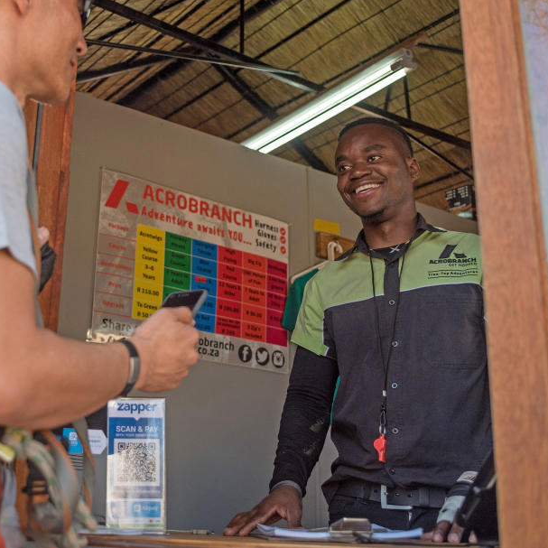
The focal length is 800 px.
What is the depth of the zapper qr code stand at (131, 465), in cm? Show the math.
Edges: (136, 397), (136, 529)
True size: about 29.0 cm
Size in the image = 529 - 397 = 132 px
Depth = focal length * true size / size in the image = 800 * 29.0 / 132 = 175.8 cm
